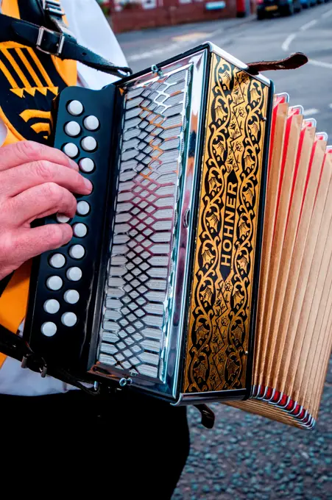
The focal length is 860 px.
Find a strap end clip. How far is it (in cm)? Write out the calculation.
Pixel: (57, 44)
Edge pixels: (38, 32), (62, 50)
Size in the image = √((62 - 38)² + (50 - 32)²) = 30 px
Physical size ≈ 2.5 cm
Distance from the camera = focal length · physical size / size in the image = 860 · 2.5 / 30 = 71.7 cm
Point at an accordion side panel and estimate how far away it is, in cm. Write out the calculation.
Pixel: (227, 230)
Edge pixels: (215, 389), (238, 68)
Size in the image = √((238 - 215)² + (389 - 68)²) = 322 px
Physical size ≈ 27.0 cm
Distance from the camera = focal length · physical size / size in the image = 860 · 27.0 / 322 = 72.1 cm
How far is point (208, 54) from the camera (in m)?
0.693
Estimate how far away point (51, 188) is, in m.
0.660
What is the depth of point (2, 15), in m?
0.707
